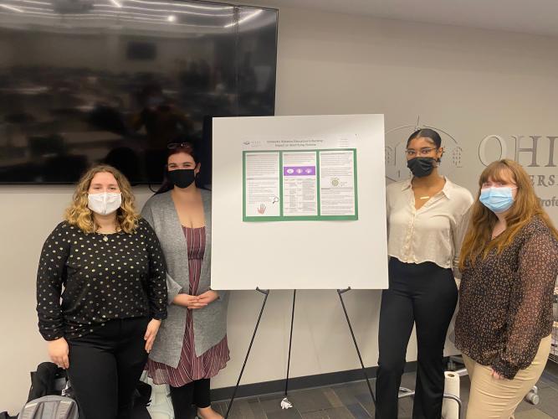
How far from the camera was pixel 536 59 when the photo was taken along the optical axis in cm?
292

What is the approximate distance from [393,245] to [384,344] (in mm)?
526

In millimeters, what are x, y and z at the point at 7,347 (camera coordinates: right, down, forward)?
(-1538, 778, 2182)

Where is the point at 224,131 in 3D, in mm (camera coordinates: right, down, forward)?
(-268, -381, 1901)

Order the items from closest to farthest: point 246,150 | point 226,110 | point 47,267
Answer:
point 47,267
point 246,150
point 226,110

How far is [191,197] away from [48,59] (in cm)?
99

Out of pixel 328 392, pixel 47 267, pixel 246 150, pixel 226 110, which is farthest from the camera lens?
pixel 328 392

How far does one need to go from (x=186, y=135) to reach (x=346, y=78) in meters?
1.11

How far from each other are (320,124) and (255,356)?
1607 mm

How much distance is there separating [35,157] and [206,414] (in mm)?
1724

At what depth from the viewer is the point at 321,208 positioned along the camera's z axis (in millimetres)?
1881

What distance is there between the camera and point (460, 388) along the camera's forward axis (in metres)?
2.72

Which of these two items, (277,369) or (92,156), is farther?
(277,369)

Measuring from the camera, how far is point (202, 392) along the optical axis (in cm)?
225

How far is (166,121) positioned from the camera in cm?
217

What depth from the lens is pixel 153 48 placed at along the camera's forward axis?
2.06 m

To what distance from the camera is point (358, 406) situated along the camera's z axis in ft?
8.22

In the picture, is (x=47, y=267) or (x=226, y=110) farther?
(x=226, y=110)

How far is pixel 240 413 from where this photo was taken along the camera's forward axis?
243 cm

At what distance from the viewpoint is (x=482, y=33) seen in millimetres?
2730

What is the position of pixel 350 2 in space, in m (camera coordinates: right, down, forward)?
(0.42, -1.23, 2.30)

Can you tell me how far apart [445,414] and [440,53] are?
7.65 ft

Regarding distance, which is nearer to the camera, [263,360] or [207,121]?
[207,121]
